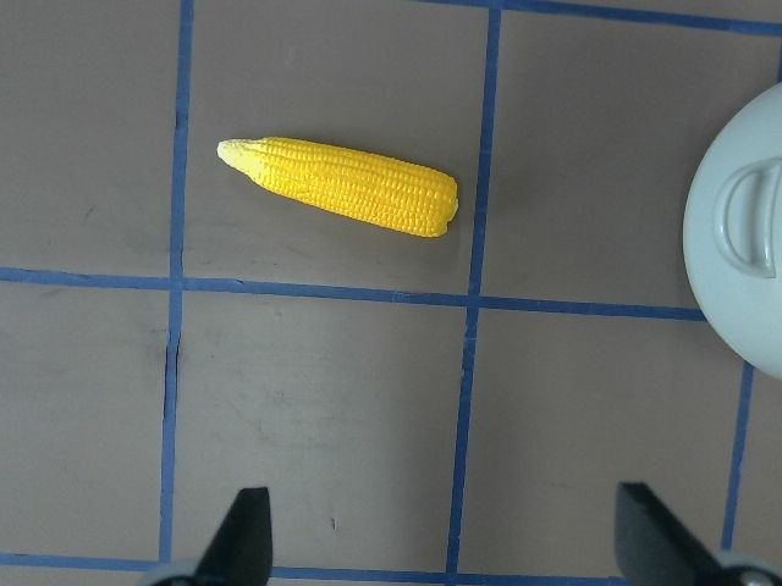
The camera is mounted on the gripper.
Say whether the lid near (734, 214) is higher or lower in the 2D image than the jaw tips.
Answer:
higher
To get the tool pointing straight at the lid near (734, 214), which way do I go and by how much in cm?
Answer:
right: 21 centimeters, up: 9 centimeters
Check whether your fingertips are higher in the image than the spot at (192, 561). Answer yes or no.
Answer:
yes
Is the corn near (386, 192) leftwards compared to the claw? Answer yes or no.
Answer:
yes
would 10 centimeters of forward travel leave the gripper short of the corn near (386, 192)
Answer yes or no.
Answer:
yes
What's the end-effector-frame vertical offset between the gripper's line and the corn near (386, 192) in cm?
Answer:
up: 10 centimeters
